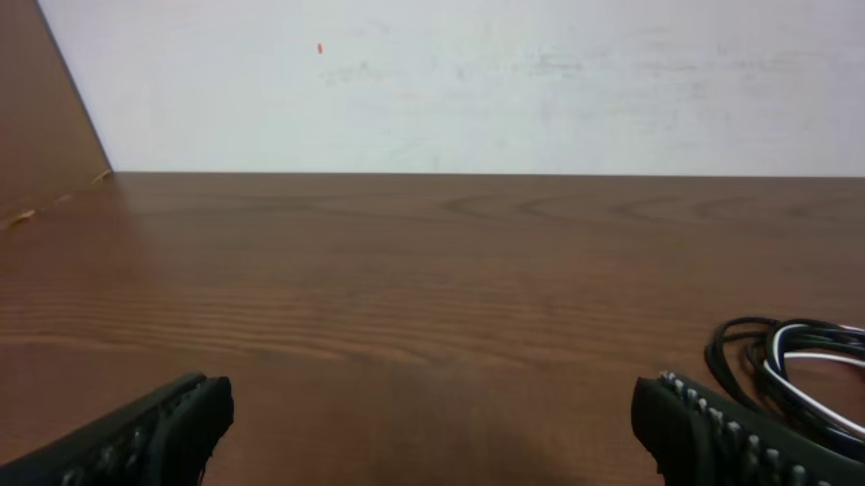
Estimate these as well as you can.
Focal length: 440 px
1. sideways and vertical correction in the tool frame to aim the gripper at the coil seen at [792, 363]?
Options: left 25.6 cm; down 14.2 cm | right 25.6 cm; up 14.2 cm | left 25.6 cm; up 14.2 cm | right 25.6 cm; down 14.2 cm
right 25.6 cm; down 14.2 cm
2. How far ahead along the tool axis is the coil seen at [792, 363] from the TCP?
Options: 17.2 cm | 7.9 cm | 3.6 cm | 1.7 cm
17.2 cm
